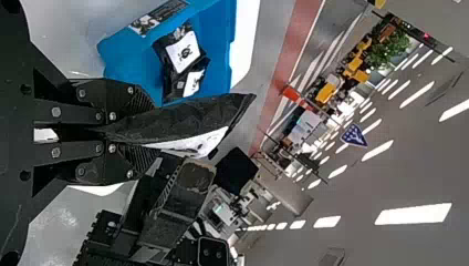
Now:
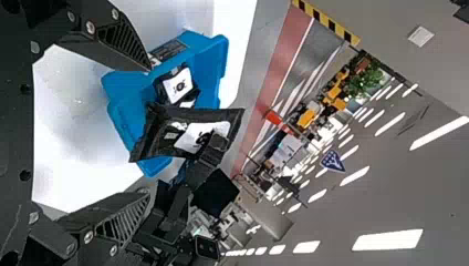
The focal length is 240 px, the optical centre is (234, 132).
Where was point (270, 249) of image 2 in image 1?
[290, 224]
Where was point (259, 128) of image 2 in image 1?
[276, 104]
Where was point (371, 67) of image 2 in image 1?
[396, 34]
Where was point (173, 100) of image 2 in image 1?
[179, 69]
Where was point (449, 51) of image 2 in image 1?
out of view
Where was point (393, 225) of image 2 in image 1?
[419, 199]
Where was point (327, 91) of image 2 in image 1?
[348, 63]
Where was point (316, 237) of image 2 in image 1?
[337, 213]
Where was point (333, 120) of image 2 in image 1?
[354, 93]
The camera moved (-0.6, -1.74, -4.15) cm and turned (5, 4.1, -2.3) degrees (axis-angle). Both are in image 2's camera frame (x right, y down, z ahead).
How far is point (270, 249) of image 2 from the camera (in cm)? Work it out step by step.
Same point in image 1: (290, 224)
Lens distortion: small
With the camera's turn undone = (290, 224) rotated by (-5, -4.1, 2.3) degrees = (270, 249)
Parallax in x = 270 - 270 = 0 px, too small to triangulate
Depth by eye ≈ 626.4 cm
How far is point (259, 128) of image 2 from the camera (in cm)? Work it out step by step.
Same point in image 1: (276, 104)
Lens distortion: small
With the camera's turn undone = (276, 104) rotated by (-5, -4.1, 2.3) degrees = (259, 127)
Parallax in y = 127 - 128 = -1 px, too small to triangulate
Depth by eye ≈ 582.2 cm
